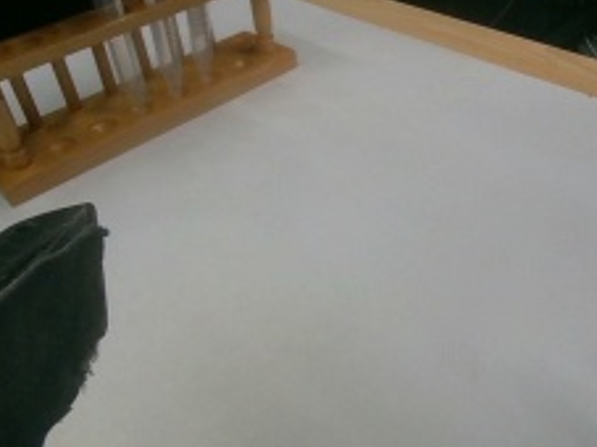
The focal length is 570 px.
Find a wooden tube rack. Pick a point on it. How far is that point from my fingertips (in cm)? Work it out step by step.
Where the fingertips would meet: at (367, 227), depth ≈ 11.2 cm
Wooden tube rack: at (43, 148), depth ≈ 37.2 cm
Ahead = object depth − fingertip depth = 37.2 − 11.2 = 26.0 cm
Right of the fingertips ≈ -19.1 cm
Down from the fingertips ≈ -3.6 cm
Straight-line distance = √(ahead² + right² + down²) = √(26.0² + (-19.1)² + (-3.6)²) = 32.5 cm
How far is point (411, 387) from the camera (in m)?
0.235
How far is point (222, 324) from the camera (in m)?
0.268
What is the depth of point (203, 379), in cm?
24.6
